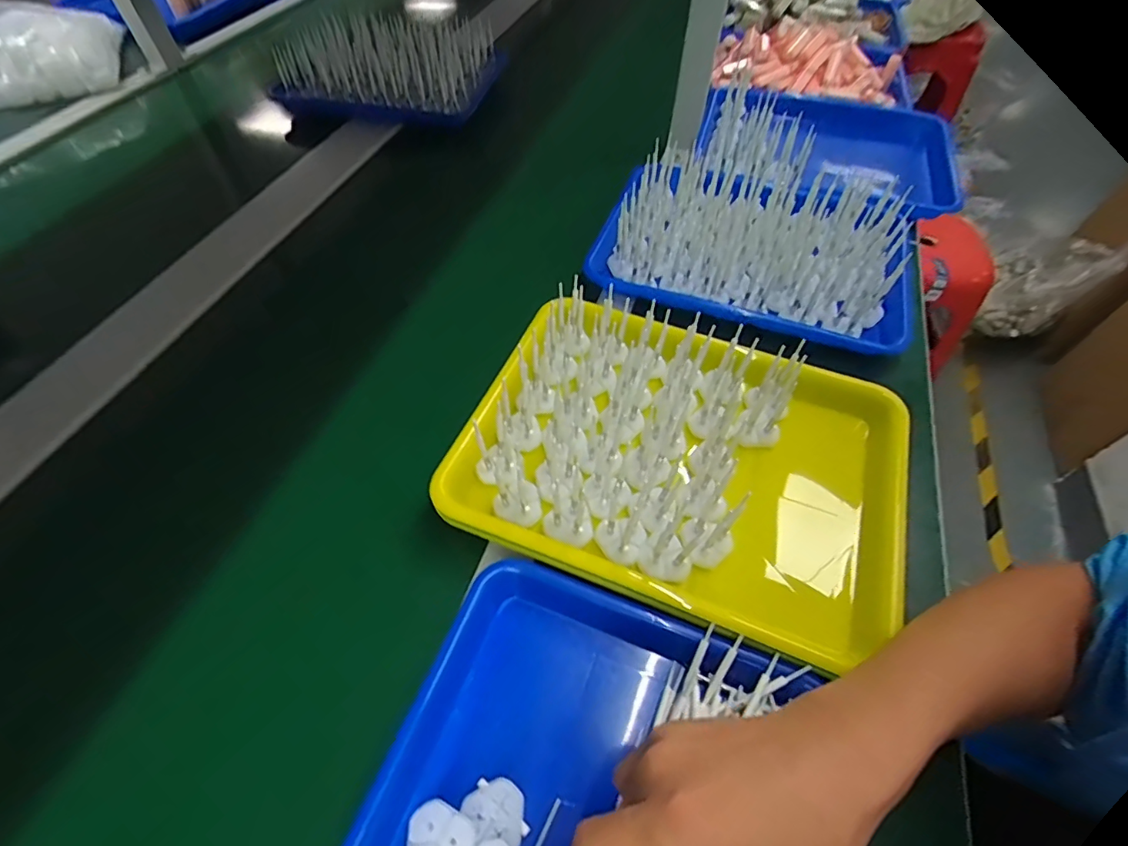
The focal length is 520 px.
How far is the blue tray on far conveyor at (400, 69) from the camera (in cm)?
83.6
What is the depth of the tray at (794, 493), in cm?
41.5
